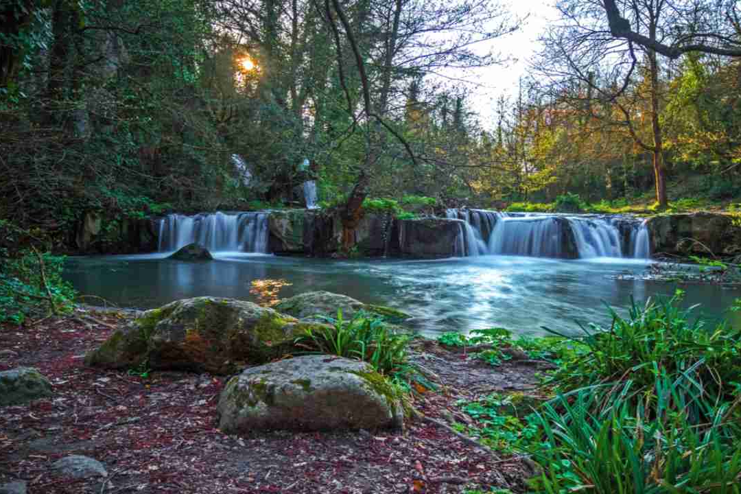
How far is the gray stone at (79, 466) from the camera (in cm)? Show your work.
Edge pixels: (51, 466), (105, 466)
Real size ≈ 25.7 cm
Size in pixels = 105 − 51 = 54 px
Focal length ≈ 480 px
Distance = focal length × real size ÷ size in pixels = 480 × 25.7 ÷ 54 = 228.4 cm
